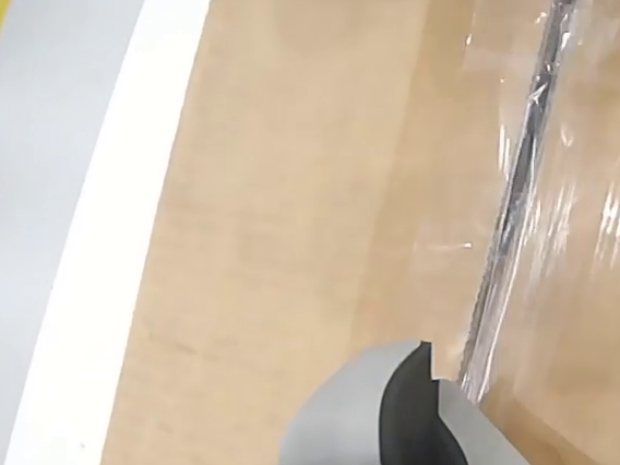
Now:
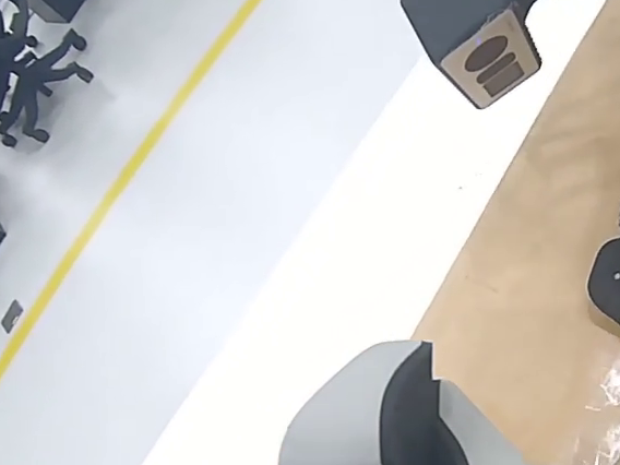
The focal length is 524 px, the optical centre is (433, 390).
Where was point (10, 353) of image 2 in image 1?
out of view
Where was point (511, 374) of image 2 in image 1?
out of view
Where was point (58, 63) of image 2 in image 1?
out of view
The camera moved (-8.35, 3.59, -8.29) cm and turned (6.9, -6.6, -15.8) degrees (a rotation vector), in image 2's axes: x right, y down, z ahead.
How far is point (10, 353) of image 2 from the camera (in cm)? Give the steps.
Match in image 1: out of view, so can't triangulate
Estimated depth: about 199.6 cm
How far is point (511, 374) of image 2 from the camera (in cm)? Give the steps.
Match in image 1: out of view, so can't triangulate
Estimated depth: about 24.0 cm
